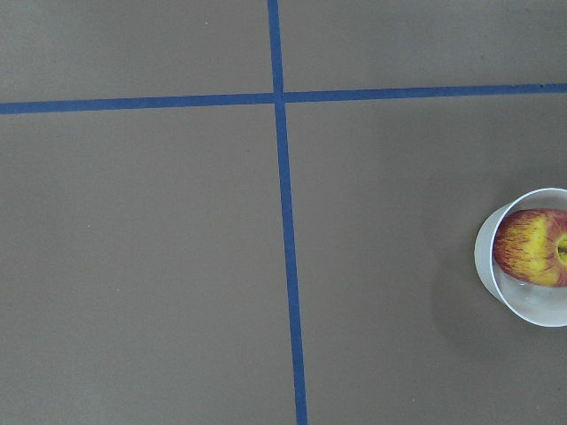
pixel <314, 146> distance to camera: 0.390m
depth to pixel <362, 390>: 0.385m
distance pixel <314, 146> to pixel <362, 390>: 0.234m
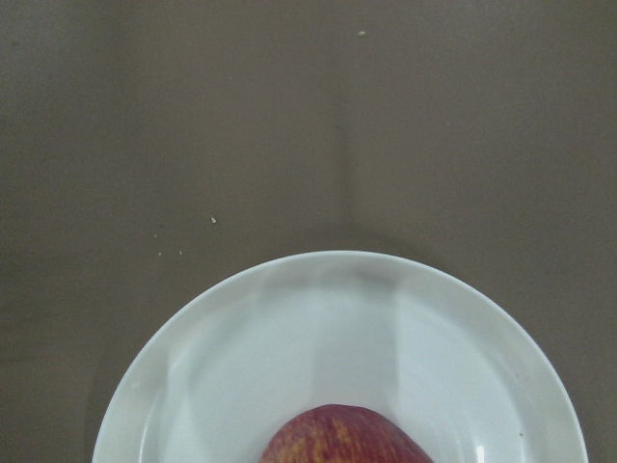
pixel <296, 149> distance to camera: 0.189m
depth to pixel <118, 270>: 0.188m
distance pixel <426, 378> to pixel <350, 290>: 0.046m
